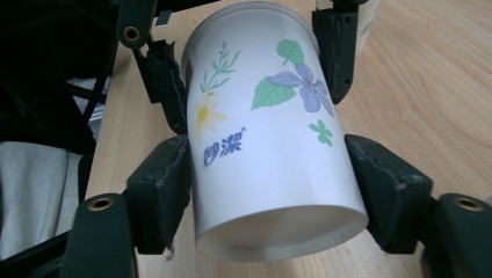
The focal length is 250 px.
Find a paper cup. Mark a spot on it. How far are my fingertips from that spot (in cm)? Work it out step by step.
Where the fingertips would meet: pixel (265, 153), depth ≈ 11.2 cm
Paper cup: pixel (279, 205), depth ≈ 5.8 cm
Forward = object depth − fingertip depth = 5.8 − 11.2 = -5.4 cm
Right of the fingertips ≈ -0.1 cm
Down from the fingertips ≈ 0.9 cm
Total distance = √(forward² + right² + down²) = √((-5.4)² + (-0.1)² + 0.9²) = 5.5 cm
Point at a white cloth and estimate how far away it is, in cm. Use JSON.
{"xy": [38, 167], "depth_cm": 28.2}
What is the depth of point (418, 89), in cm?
24.8
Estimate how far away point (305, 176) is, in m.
0.06
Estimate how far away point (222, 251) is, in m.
0.08
